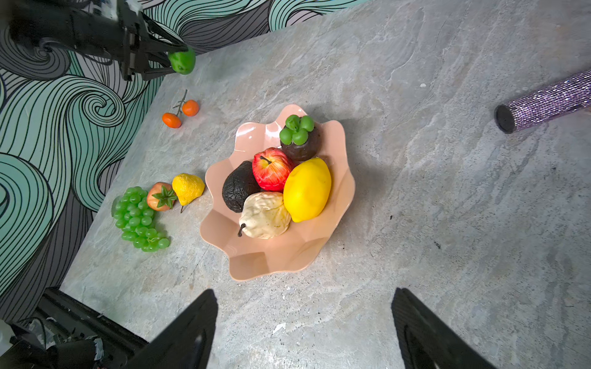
How far is the spot at pixel (233, 38) from me, looking through this camera, in millimeters? Roughly is fine.
=> 642 millimetres
Tell me the depth offset from the salmon fruit bowl at pixel (271, 265) to the spot at pixel (176, 247). Measure in millimeters. Roughly is fine.
=> 140 millimetres
Estimate the camera's range to the glittery purple cylinder at pixel (543, 102). Measure in millimeters. Roughly is fine.
=> 232 millimetres
